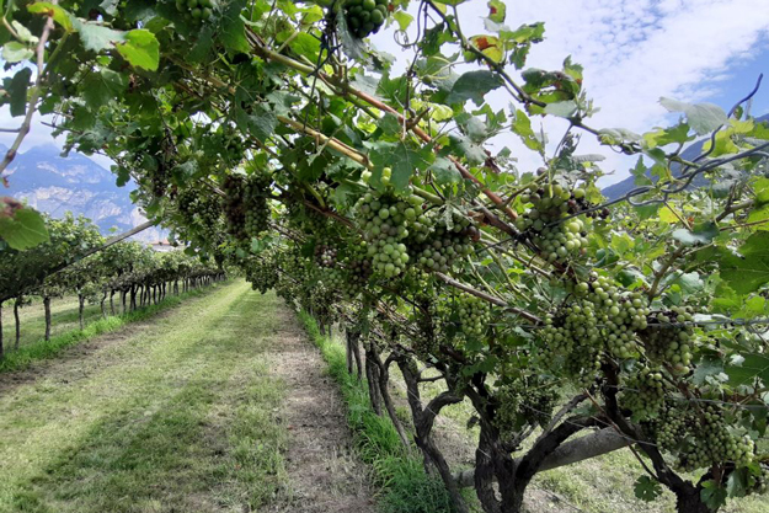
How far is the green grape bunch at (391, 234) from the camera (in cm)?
135.7
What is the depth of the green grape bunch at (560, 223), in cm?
134.4
